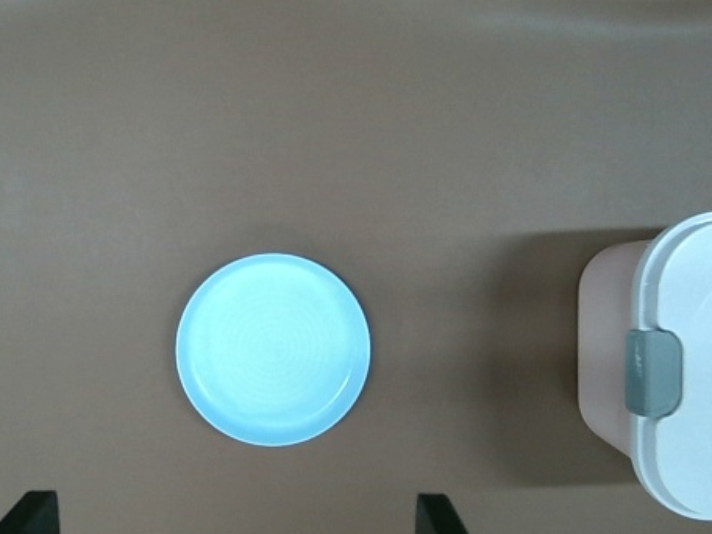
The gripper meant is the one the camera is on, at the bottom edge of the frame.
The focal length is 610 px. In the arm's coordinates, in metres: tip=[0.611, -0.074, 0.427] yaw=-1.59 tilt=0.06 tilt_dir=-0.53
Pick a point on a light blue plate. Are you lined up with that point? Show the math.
Light blue plate: pixel (272, 338)
Where the gripper would land: (253, 346)
Offset right in the image ≈ 0.018 m
Offset up in the image ≈ 0.007 m
Image right, in the arm's axes = (cos(yaw), sin(yaw)) = (cos(-1.59), sin(-1.59)) = (-0.019, -1.000)
Image up, in the arm's axes = (-sin(yaw), cos(yaw)) = (1.000, -0.019)
Move = offset right × image right + offset up × image up = 0.018 × (-0.019, -1.000) + 0.007 × (1.000, -0.019) = (0.007, -0.018) m
New position = tip + move = (0.611, -0.074) + (0.007, -0.018) = (0.618, -0.092) m
Distance to move = √(0.007² + (-0.018)²) = 0.019 m
Lined up (within 0.02 m)? 0.019 < 0.02, so yes
